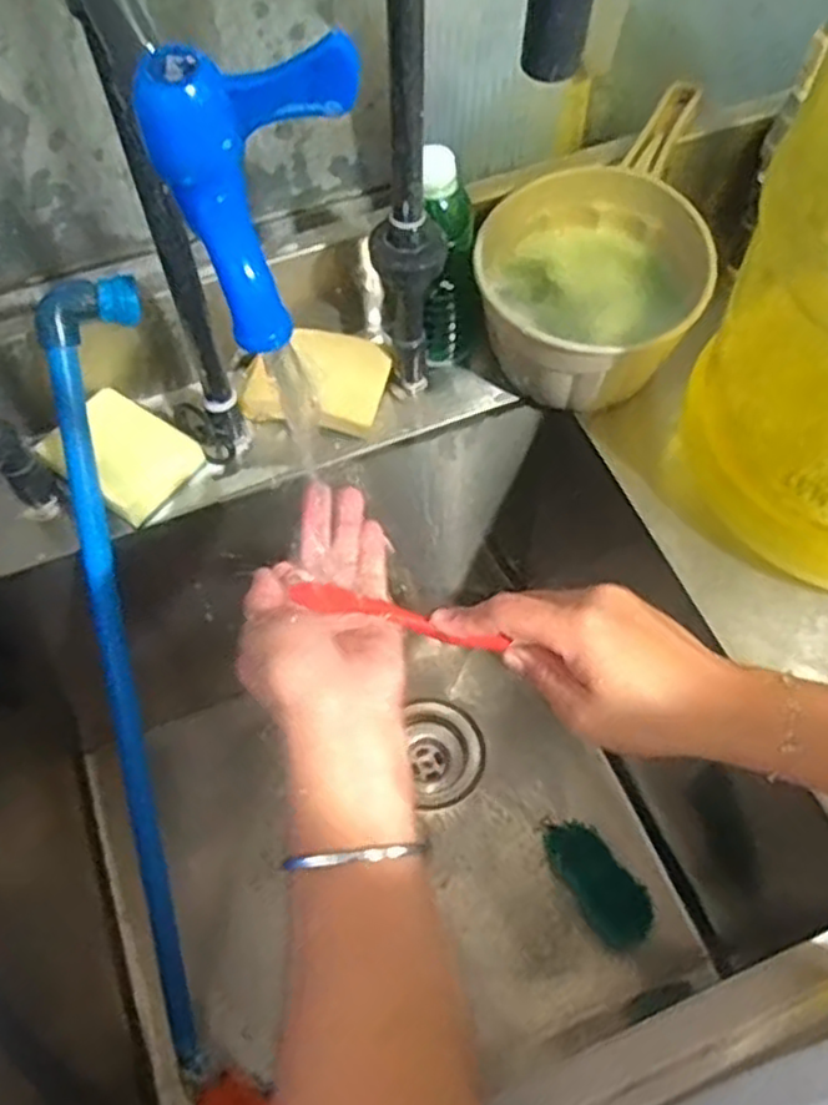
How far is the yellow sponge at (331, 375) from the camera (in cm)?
67.4
